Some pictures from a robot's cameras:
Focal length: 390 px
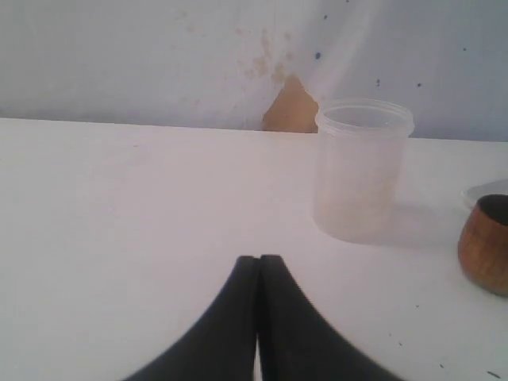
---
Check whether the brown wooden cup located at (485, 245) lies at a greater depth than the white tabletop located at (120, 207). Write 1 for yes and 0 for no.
0
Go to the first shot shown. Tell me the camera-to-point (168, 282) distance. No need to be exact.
39 centimeters
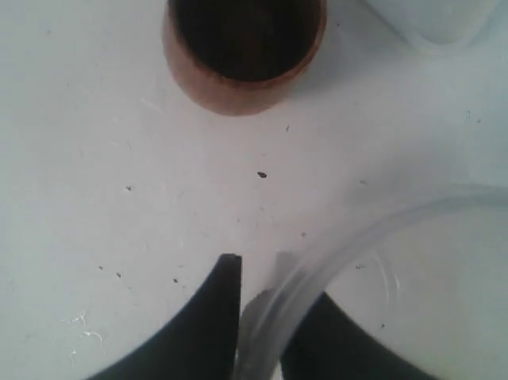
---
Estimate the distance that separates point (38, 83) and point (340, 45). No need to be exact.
18 centimeters
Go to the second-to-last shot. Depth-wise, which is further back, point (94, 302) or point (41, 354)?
Point (94, 302)
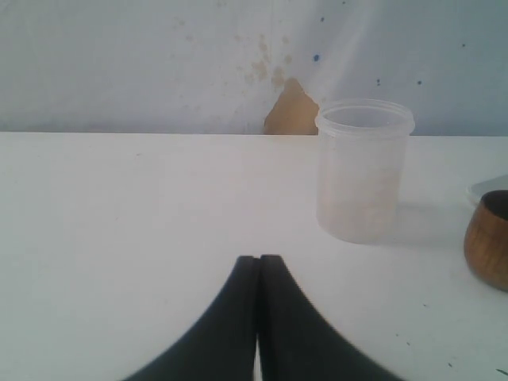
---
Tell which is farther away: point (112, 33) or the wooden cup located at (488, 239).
Point (112, 33)
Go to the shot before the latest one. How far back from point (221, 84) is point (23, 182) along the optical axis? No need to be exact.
5 centimeters
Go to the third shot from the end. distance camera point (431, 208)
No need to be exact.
51 centimeters
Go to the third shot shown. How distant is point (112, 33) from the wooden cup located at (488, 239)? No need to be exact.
67 centimeters
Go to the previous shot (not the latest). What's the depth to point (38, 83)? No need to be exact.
23 centimeters
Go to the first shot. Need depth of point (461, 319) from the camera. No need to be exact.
35 centimeters
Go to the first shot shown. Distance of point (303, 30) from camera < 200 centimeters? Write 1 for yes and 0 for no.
1
